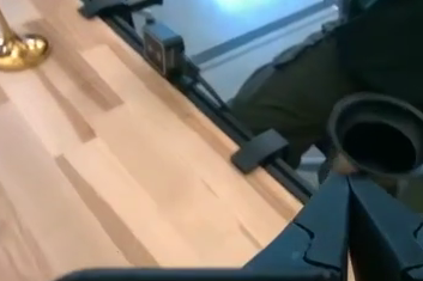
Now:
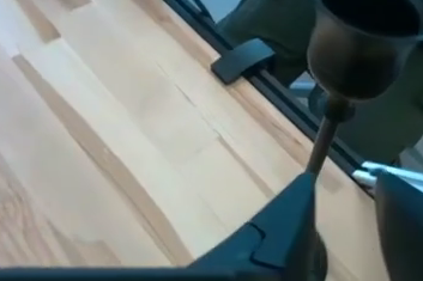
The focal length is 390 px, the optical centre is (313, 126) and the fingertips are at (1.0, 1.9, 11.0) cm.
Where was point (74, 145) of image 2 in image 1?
[107, 239]
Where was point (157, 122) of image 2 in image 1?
[182, 213]
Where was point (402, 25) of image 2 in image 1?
[402, 156]
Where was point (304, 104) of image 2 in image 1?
[315, 185]
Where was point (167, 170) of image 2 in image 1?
[191, 259]
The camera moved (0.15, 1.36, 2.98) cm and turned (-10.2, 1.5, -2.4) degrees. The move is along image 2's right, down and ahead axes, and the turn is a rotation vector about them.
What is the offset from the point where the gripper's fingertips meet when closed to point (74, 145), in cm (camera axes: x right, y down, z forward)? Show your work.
Same point in image 1: (107, 239)
Lens distortion: small
With the camera's turn undone = (107, 239) rotated by (10.2, -1.5, 2.4) degrees = (98, 159)
Shift in x = 98 - 74 = 24 px
Pixels from centre = 98 - 313 = -215 px
Depth = (focal length * move right - pixels from centre * move ahead) / shift = (390 * 0.15 - (-215) * 2.98) / 24 = (58.5 - (-640.7)) / 24 = 699.2 / 24 = 29.1 cm
Right of the camera: about -18.0 cm
Down from the camera: about 1.4 cm
Offset = (right, down, depth) - fingertips = (-18.0, 1.4, 29.1) - (1.0, 1.9, 11.0) = (-19.0, -0.5, 18.1) cm
Between the fingers? no
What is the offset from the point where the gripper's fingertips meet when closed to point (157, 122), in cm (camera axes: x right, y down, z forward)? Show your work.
Same point in image 1: (182, 213)
Lens distortion: small
With the camera's turn undone = (182, 213) rotated by (10.2, -1.5, 2.4) degrees = (172, 137)
Shift in x = 172 - 157 = 15 px
Pixels from centre = 172 - 313 = -141 px
Depth = (focal length * move right - pixels from centre * move ahead) / shift = (390 * 0.15 - (-141) * 2.98) / 15 = (58.5 - (-420.18)) / 15 = 478.68 / 15 = 31.9 cm
Right of the camera = (x - centre x) * depth / focal length = (157 - 313) * 31.9 / 390 = -12.8 cm
Down from the camera = (y - centre y) * depth / focal length = (122 - 126) * 31.9 / 390 = -0.3 cm
Offset = (right, down, depth) - fingertips = (-12.8, -0.3, 31.9) - (1.0, 1.9, 11.0) = (-13.8, -2.2, 20.9) cm
Between the fingers? no
